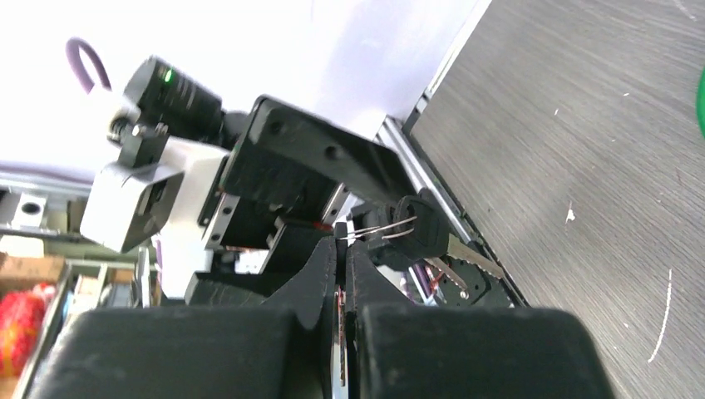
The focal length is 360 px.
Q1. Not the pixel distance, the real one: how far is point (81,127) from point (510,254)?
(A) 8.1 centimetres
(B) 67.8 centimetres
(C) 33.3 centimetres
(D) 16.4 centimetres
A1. B

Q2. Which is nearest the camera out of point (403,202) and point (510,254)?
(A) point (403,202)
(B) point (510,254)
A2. A

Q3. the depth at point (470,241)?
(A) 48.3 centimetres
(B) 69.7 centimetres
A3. A

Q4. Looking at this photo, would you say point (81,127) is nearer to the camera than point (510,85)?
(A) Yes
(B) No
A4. B

